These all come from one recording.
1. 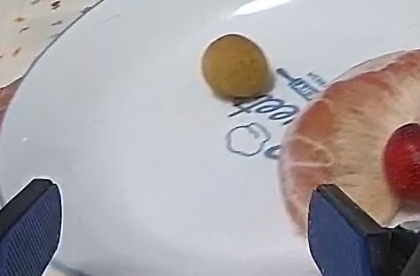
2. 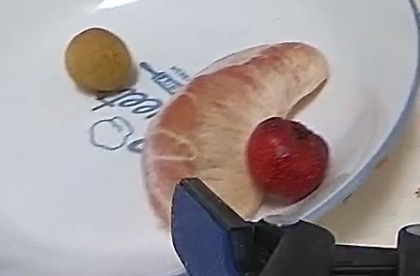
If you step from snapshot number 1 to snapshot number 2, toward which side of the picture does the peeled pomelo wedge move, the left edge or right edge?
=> left edge
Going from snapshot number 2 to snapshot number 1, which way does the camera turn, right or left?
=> left
